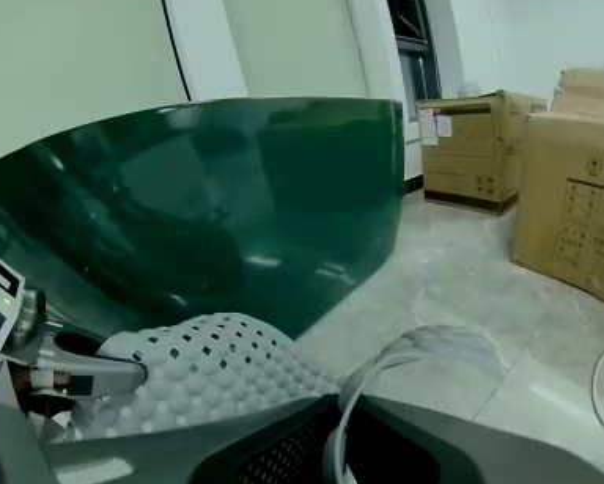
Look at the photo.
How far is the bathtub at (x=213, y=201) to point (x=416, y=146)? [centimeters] Around 138.5 cm, point to point.
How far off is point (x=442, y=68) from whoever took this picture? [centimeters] Approximately 147.9 cm.
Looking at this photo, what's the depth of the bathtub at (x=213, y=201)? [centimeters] The bathtub at (x=213, y=201) sits about 38.7 cm away.
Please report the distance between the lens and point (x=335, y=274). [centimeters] It's 63.2 cm away.
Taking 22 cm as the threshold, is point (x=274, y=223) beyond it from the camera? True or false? true
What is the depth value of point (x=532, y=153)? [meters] Approximately 0.417 m.
